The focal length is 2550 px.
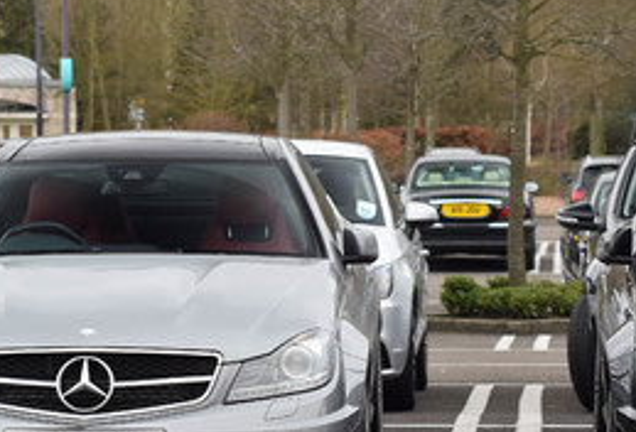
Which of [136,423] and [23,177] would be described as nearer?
[136,423]

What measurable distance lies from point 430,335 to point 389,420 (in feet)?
32.2

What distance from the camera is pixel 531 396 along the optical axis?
577 inches

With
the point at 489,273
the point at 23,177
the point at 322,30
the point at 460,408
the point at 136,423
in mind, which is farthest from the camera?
the point at 322,30

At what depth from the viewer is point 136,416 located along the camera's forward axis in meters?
8.14

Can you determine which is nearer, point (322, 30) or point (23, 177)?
point (23, 177)

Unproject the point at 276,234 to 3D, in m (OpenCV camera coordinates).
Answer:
(-0.16, 0.07, 9.77)

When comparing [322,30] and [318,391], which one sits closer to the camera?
[318,391]

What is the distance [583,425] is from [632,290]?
3.62 m

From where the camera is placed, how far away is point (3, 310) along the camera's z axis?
8545 mm

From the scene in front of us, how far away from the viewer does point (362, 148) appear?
1583 centimetres

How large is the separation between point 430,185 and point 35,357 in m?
27.0

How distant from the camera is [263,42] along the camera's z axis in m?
70.4

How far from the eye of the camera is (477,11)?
57.1 m

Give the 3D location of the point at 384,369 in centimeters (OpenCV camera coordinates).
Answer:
(35, 80, 1330)

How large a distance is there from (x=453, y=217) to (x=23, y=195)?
24.8m

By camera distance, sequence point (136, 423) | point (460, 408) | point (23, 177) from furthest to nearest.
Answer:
1. point (460, 408)
2. point (23, 177)
3. point (136, 423)

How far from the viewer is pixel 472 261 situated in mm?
36563

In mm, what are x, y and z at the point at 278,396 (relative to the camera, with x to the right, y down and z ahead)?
(-128, 585, 8256)

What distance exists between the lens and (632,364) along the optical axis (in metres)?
8.53

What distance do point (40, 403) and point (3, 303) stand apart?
57 cm

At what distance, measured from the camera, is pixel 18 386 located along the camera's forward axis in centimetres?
820

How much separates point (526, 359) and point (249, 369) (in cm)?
1102
